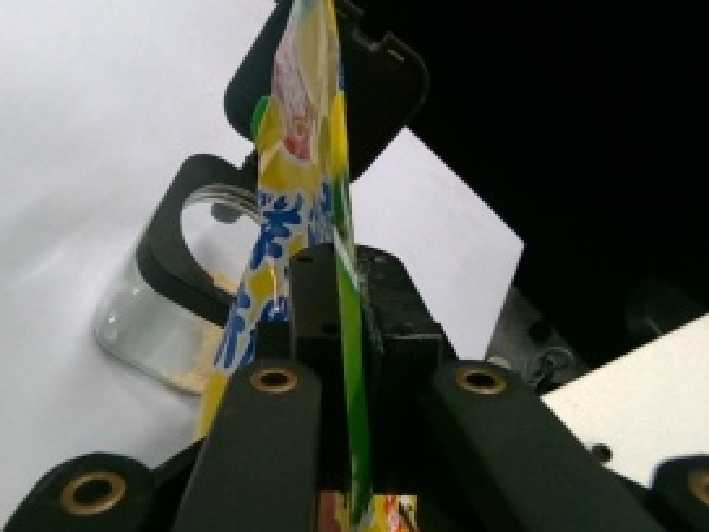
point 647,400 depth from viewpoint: 14.5 cm.
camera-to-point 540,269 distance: 133.7 cm.
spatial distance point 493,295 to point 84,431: 34.7 cm.
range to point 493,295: 48.7 cm.
